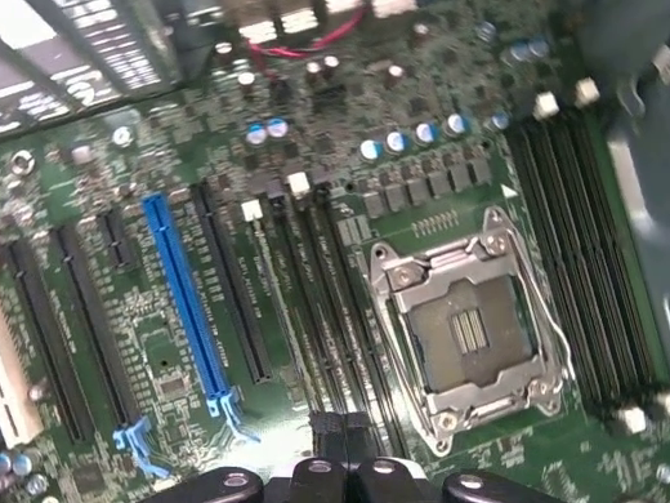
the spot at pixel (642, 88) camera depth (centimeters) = 21.8
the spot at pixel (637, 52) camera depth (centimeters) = 21.4
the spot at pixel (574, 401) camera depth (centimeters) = 24.2
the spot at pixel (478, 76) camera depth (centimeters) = 23.8
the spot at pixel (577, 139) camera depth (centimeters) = 23.8
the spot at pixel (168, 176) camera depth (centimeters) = 22.1
